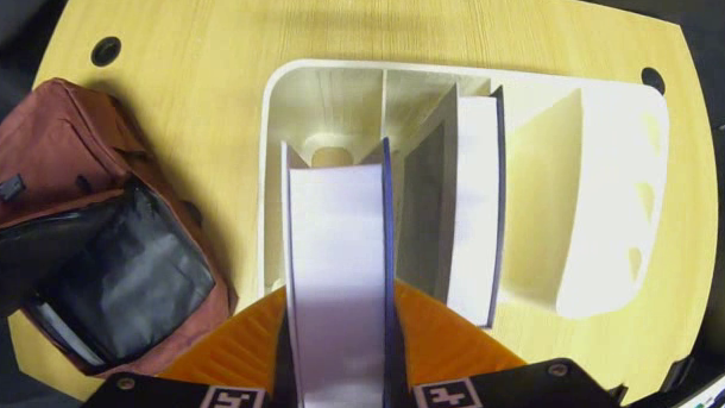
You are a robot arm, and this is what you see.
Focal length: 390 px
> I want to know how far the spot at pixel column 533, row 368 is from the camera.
Approx. 0.083 m.
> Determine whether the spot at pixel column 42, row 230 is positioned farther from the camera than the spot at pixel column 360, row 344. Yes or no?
Yes.
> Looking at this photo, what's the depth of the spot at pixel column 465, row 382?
Approx. 0.082 m.
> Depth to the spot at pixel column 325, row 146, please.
Approx. 0.417 m.
